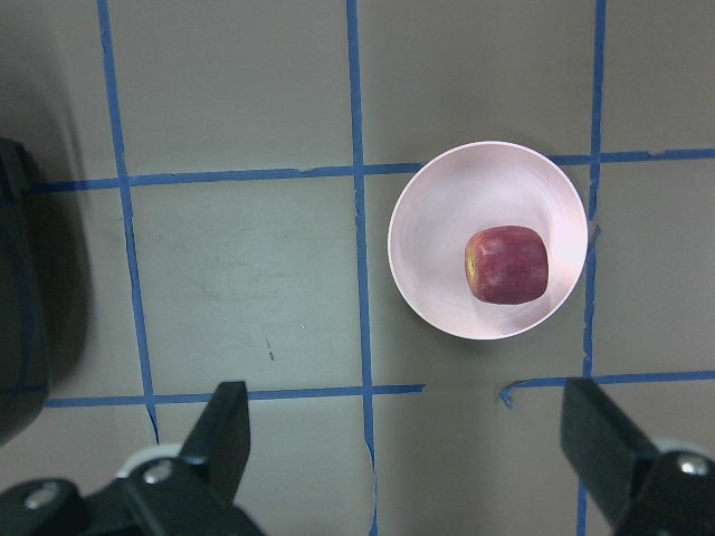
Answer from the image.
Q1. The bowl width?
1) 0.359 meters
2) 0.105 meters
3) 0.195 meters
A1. 3

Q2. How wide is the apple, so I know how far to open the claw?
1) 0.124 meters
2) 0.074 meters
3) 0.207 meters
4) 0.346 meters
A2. 2

